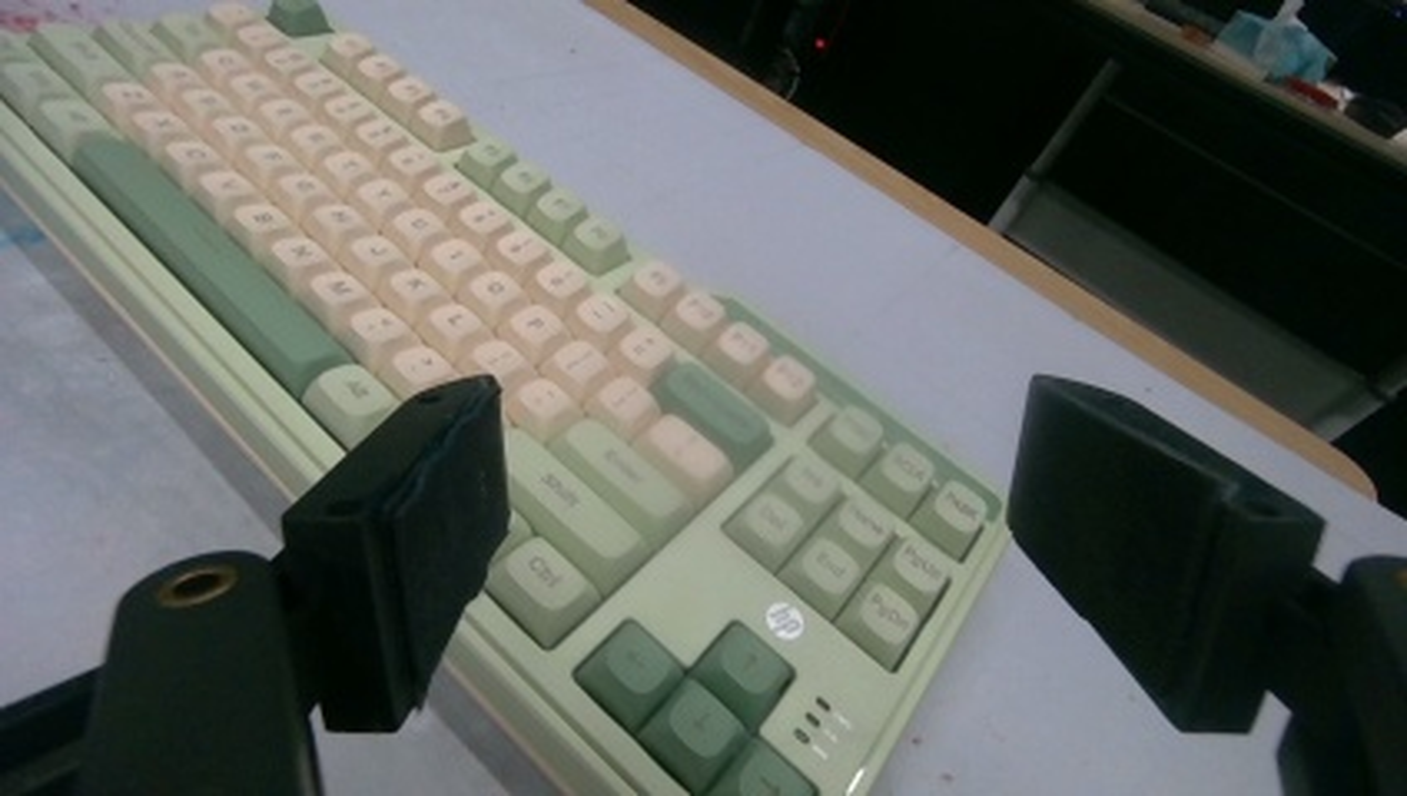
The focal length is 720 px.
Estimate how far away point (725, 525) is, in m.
0.198
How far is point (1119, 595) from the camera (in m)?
0.080
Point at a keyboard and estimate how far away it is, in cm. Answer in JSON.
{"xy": [343, 257], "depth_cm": 22.1}
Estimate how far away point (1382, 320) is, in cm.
131.1
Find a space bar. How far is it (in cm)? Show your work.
Position in the image: (257, 310)
Edge pixels: (185, 283), (230, 239)
Apparent span = √((230 - 185)² + (283 - 239)²) = 63 px
Real span ≈ 1.7 cm
Depth = focal length · real span / apparent span = 720 · 1.7 / 63 = 19.4 cm
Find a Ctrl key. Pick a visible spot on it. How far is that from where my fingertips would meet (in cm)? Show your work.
Where the fingertips would meet: pixel (759, 440), depth ≈ 11.2 cm
Ctrl key: pixel (539, 588), depth ≈ 16.4 cm
Ahead = object depth - fingertip depth = 16.4 - 11.2 = 5.2 cm
Right of the fingertips ≈ -4.6 cm
Down from the fingertips ≈ 3.7 cm
Total distance = √(ahead² + right² + down²) = √(5.2² + (-4.6)² + 3.7²) = 7.9 cm
